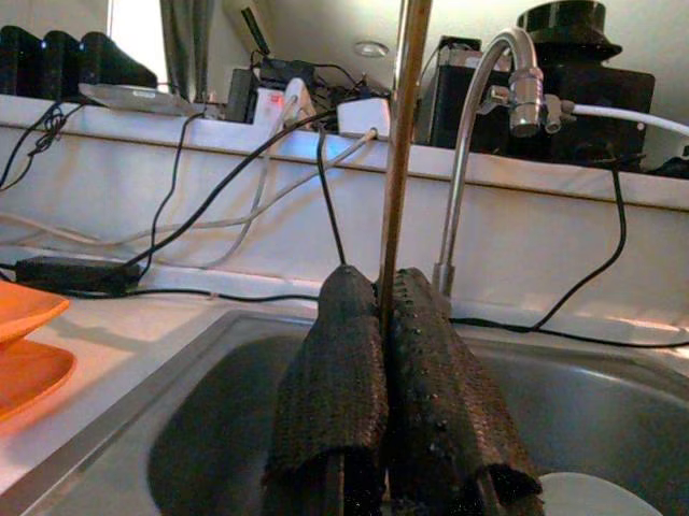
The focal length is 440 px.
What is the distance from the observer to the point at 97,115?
21.76 inches

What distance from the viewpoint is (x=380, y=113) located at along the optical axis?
20.68 inches

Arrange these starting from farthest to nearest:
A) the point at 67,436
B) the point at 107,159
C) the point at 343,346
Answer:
the point at 107,159 → the point at 67,436 → the point at 343,346

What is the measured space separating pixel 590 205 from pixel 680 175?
0.13m

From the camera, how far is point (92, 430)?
0.24m

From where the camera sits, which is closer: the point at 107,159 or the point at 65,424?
the point at 65,424

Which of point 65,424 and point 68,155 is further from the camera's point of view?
point 68,155

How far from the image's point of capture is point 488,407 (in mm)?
60

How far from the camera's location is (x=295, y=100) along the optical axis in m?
0.56

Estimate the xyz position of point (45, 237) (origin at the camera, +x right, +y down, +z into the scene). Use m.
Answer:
(-0.403, -0.021, 0.582)

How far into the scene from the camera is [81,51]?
59.7 centimetres

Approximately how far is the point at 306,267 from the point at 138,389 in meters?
0.31

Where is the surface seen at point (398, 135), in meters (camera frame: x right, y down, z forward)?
(0.009, -0.019, 0.069)

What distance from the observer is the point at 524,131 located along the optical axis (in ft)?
1.15

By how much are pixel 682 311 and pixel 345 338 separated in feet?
2.32

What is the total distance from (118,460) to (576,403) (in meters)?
0.47

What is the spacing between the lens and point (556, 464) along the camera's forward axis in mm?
490

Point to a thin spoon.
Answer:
(401, 151)
